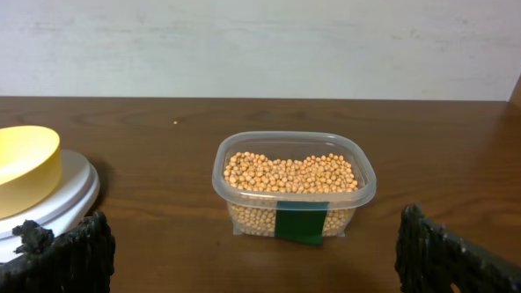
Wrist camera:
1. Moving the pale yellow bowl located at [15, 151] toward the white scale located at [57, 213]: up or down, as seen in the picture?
down
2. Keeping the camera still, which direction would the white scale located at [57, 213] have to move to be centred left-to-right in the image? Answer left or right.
right
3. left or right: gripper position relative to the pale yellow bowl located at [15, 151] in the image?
right
